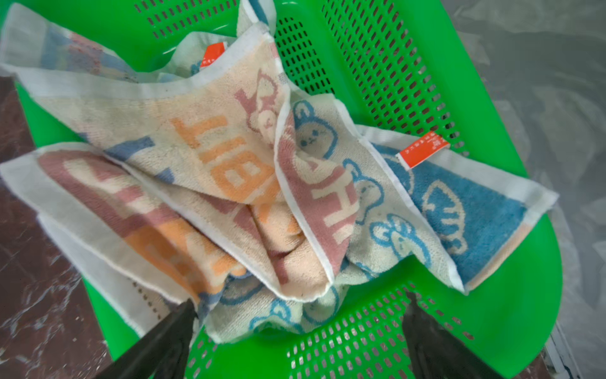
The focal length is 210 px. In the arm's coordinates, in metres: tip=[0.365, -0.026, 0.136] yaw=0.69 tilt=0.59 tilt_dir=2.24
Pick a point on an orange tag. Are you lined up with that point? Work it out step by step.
Orange tag: pixel (430, 144)
Going straight down, the gripper lands at: (291, 271)
Error right in the image ≈ 0.106 m
Error up in the image ≈ 0.090 m
Image right, in the arm's axes = (cos(yaw), sin(yaw)) = (cos(0.69), sin(0.69)) = (0.771, 0.637)
Image up, in the arm's axes = (-sin(yaw), cos(yaw)) = (-0.637, 0.771)
Move = error right · image right + error up · image up = 0.106 · (0.771, 0.637) + 0.090 · (-0.637, 0.771) = (0.024, 0.137) m
New position = tip + move = (0.365, -0.026) + (0.024, 0.137) = (0.389, 0.111) m
Length of the move = √(0.024² + 0.137²) = 0.139 m
Lined up (within 0.02 m)? 0.139 ≥ 0.02, so no
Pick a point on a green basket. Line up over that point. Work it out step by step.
Green basket: pixel (352, 46)
Going straight down, the gripper lands at: (291, 271)
Error right in the image ≈ 0.062 m
Error up in the image ≈ 0.198 m
Image right, in the arm's axes = (cos(yaw), sin(yaw)) = (cos(0.69), sin(0.69)) = (0.771, 0.637)
Image up, in the arm's axes = (-sin(yaw), cos(yaw)) = (-0.637, 0.771)
Move = error right · image right + error up · image up = 0.062 · (0.771, 0.637) + 0.198 · (-0.637, 0.771) = (-0.078, 0.192) m
New position = tip + move = (0.365, -0.026) + (-0.078, 0.192) = (0.287, 0.166) m
Length of the move = √((-0.078)² + 0.192²) = 0.207 m
Lined up already (within 0.02 m)? 0.207 ≥ 0.02, so no
